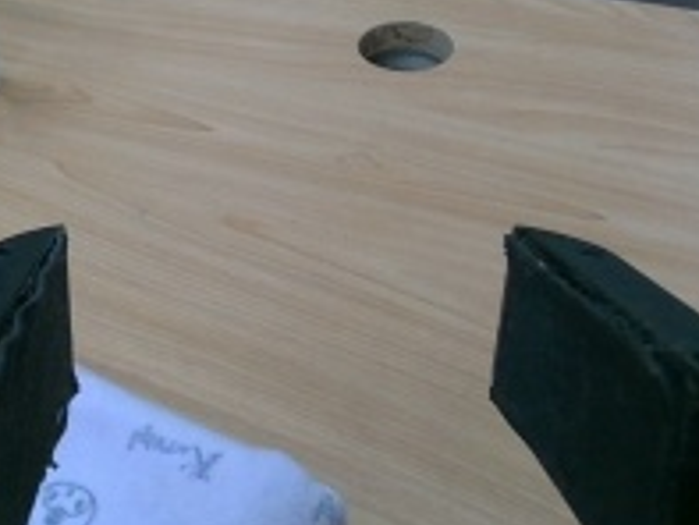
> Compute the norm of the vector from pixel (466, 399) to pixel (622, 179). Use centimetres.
roughly 13.4 centimetres
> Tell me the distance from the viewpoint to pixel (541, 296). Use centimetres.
roughly 9.4 centimetres
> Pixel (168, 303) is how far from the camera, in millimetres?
roughly 287 millimetres
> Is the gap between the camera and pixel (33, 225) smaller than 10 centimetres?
no
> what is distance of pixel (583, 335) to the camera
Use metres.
roughly 0.086 metres
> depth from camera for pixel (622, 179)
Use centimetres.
roughly 34.3 centimetres
